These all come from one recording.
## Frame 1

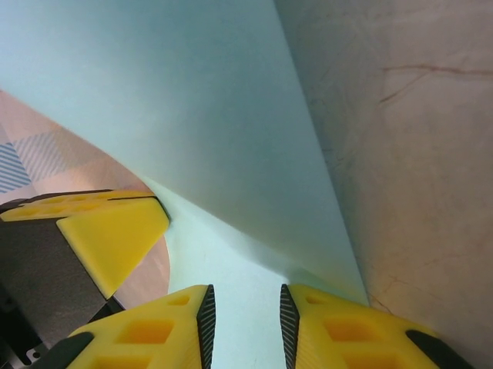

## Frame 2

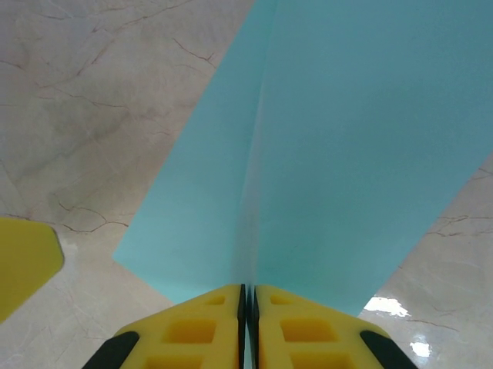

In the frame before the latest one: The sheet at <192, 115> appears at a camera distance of 8.4 centimetres.
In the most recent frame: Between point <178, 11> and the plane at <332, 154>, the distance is 8.0 centimetres.
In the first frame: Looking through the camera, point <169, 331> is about 6.8 centimetres away.
